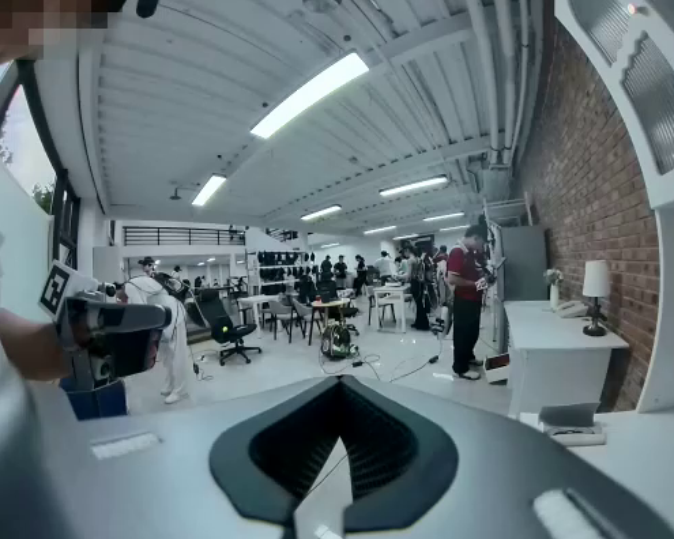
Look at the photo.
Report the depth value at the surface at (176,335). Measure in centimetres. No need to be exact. 157 cm.
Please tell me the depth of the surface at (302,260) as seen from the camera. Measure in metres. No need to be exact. 4.55 m.
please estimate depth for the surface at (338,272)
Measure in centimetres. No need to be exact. 445 cm.
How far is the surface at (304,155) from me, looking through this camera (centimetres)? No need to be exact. 287 cm.
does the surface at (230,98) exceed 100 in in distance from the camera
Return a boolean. False
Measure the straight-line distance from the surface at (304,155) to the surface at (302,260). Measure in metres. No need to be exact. 2.27 m.
